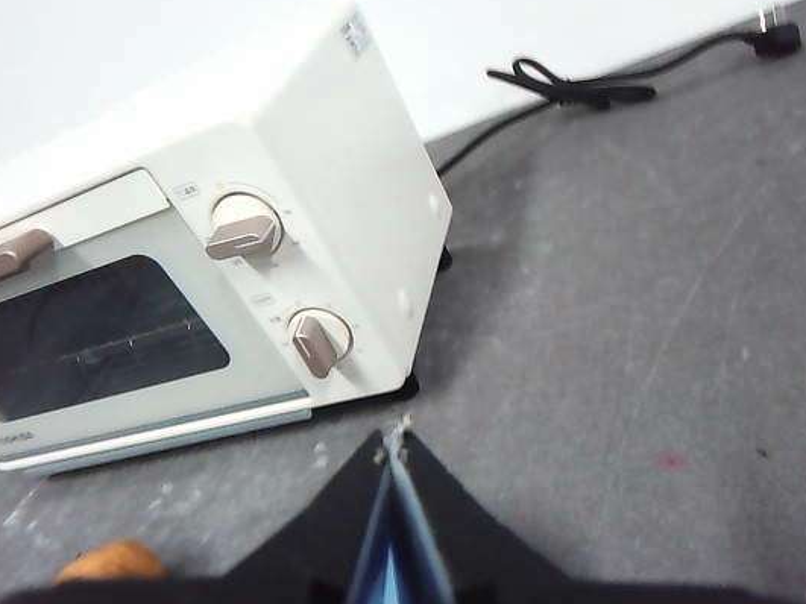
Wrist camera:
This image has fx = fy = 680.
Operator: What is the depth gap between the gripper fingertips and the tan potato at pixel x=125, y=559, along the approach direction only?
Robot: 17.0 cm
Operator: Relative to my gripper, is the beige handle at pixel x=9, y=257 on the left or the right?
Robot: Left
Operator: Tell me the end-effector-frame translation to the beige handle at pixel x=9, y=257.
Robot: Left by 19.9 cm / down by 2.9 cm / forward by 23.1 cm
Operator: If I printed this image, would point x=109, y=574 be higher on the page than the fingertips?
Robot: No
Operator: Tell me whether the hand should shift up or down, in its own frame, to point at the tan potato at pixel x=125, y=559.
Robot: Down
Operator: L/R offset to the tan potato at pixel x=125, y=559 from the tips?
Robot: Left by 13.7 cm
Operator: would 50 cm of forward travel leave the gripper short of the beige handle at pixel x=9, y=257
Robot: No
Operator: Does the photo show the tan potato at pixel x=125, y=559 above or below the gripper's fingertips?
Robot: Below
